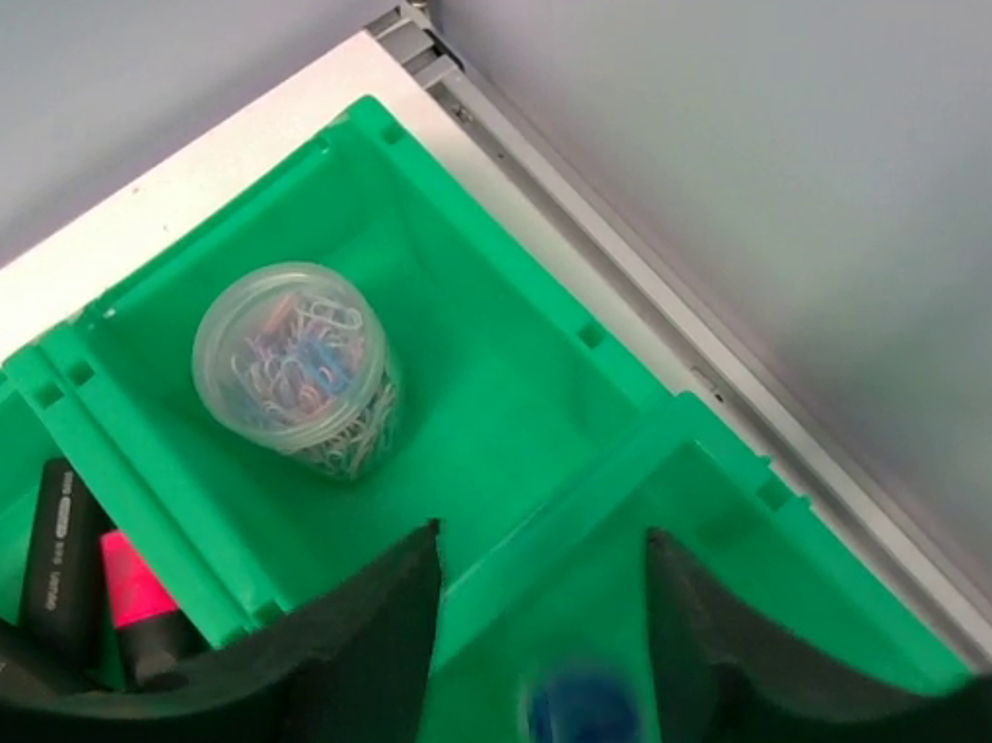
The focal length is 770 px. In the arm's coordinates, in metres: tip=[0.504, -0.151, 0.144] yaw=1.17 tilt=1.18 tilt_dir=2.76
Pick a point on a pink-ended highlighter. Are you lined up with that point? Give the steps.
Pink-ended highlighter: at (156, 635)
Where the gripper would land if lowered vertically: (554, 578)
Gap right in the picture ≈ -0.132 m
Gap up in the picture ≈ -0.011 m
Picture right, in the arm's axes = (cos(yaw), sin(yaw)) = (cos(1.17), sin(1.17)) = (0.390, 0.921)
Picture up, in the arm's axes = (-sin(yaw), cos(yaw)) = (-0.921, 0.390)
Move = gap right × picture right + gap up × picture up = -0.132 × (0.390, 0.921) + (-0.011) × (-0.921, 0.390) = (-0.041, -0.126) m
Target = tip + move = (0.504, -0.151) + (-0.041, -0.126) = (0.463, -0.277) m
Distance to move = √((-0.041)² + (-0.126)²) = 0.133 m
Lined up (within 0.02 m)? 0.133 ≥ 0.02, so no
